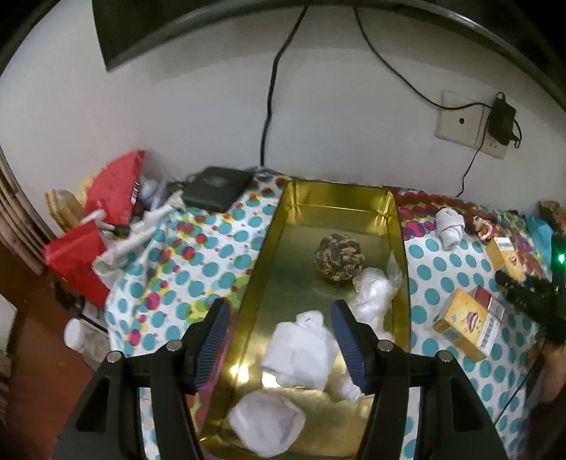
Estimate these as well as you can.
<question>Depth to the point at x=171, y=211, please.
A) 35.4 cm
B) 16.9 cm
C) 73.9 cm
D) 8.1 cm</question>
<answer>A) 35.4 cm</answer>
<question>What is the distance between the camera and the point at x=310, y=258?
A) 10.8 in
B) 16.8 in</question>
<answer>A) 10.8 in</answer>
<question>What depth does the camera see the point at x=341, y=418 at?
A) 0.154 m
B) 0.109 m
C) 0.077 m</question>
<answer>A) 0.154 m</answer>
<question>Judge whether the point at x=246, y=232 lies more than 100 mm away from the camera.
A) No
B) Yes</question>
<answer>B) Yes</answer>
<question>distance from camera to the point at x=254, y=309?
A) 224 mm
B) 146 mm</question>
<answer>A) 224 mm</answer>
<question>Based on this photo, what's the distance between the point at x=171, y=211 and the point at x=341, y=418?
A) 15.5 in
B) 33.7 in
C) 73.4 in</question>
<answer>A) 15.5 in</answer>
